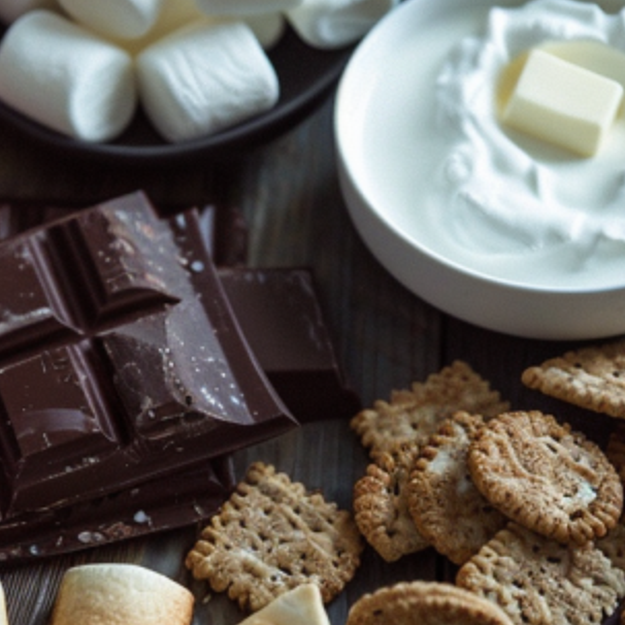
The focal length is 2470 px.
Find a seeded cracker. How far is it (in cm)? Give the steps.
Position in the image: (275, 541)
Endpoints: (190, 551), (357, 535)
Apparent span = sqrt((357 - 190)^2 + (551 - 535)^2) = 168 px
Physical span: about 3.7 cm
Depth = focal length * physical span / apparent span = 2470 * 3.7 / 168 = 54.4 cm
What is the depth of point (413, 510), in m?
0.542
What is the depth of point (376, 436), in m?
0.559
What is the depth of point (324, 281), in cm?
59.2
